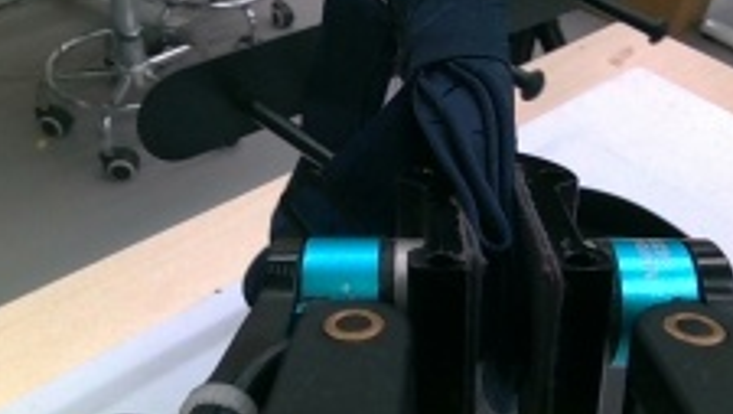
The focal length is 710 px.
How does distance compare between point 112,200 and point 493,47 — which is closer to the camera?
point 493,47

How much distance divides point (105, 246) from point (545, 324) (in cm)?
127.3

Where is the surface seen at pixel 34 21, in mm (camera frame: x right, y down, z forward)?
(-837, -471, 1822)

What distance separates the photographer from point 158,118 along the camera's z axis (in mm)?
161

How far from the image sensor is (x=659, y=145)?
19.10 inches

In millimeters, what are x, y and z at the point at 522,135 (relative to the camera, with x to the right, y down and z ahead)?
(109, -50, 482)

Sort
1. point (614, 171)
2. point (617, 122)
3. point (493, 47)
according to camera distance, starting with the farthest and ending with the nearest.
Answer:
point (617, 122) → point (614, 171) → point (493, 47)

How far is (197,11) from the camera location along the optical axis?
5.954ft

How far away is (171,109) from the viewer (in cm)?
16.2

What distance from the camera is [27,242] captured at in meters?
1.259

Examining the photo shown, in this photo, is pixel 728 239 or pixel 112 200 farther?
pixel 112 200

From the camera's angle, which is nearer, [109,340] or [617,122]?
[109,340]

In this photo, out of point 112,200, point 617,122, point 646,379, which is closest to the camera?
point 646,379

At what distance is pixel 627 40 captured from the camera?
641mm

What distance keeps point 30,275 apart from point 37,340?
36.77 inches

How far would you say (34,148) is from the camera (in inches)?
57.16

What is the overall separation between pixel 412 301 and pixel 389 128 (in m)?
0.033

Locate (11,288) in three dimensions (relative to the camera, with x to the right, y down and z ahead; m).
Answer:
(-0.573, 0.131, 1.185)

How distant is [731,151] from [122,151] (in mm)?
1175

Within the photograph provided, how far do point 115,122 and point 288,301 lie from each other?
1.517 metres

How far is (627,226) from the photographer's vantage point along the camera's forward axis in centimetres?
39.0

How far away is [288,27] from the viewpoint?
1.892 metres

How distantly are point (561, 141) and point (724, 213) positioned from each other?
0.114 meters
